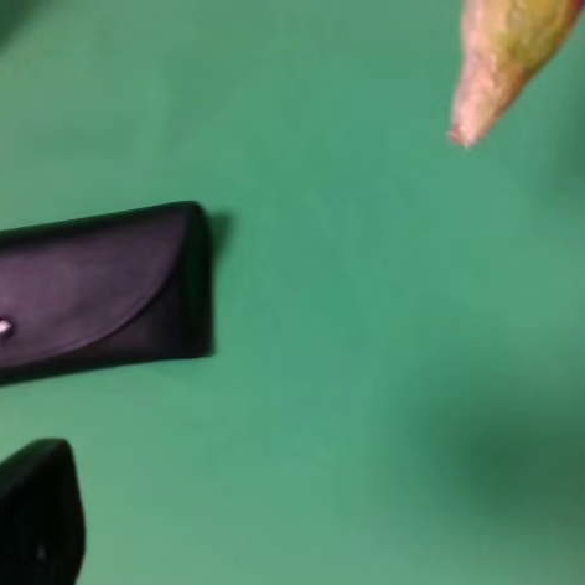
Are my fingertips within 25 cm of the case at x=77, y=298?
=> Yep.
